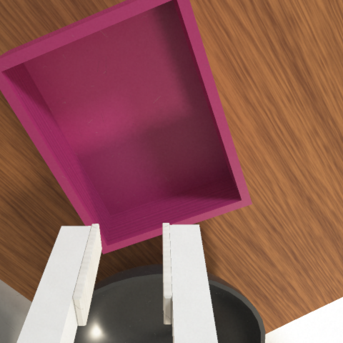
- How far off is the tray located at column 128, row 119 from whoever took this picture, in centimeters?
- Roughly 18.5 cm.
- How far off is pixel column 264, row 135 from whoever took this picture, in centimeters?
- Roughly 19.9 cm.
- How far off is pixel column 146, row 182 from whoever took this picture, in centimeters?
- Roughly 20.4 cm.
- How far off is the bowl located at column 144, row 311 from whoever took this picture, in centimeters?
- Roughly 25.6 cm.
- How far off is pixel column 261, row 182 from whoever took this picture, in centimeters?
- Roughly 21.4 cm.
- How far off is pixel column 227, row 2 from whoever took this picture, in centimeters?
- Roughly 16.4 cm.
